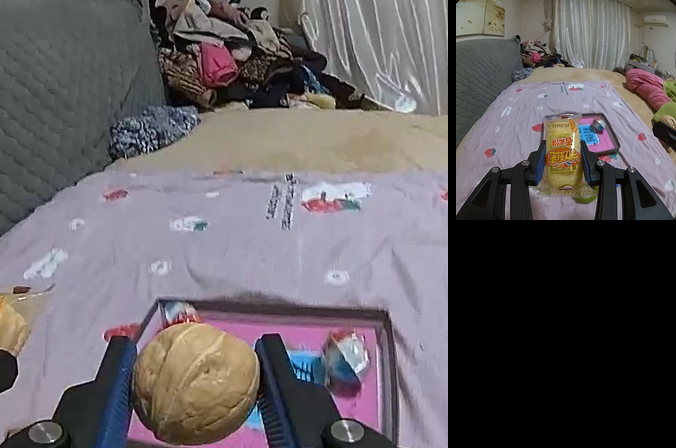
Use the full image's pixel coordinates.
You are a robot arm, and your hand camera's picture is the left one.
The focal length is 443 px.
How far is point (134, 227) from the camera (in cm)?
83.4
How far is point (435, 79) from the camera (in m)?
2.215
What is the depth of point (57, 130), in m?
1.172
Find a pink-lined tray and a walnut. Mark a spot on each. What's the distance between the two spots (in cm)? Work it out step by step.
Pink-lined tray: at (375, 363), depth ≈ 46.4 cm
Walnut: at (195, 386), depth ≈ 9.5 cm
Offset across the image ≈ 23.4 cm
Depth offset = 46.4 - 9.5 = 36.9 cm
Straight-line distance = √(offset across the image² + depth offset²) = √(23.4² + 36.9²) = 43.7 cm
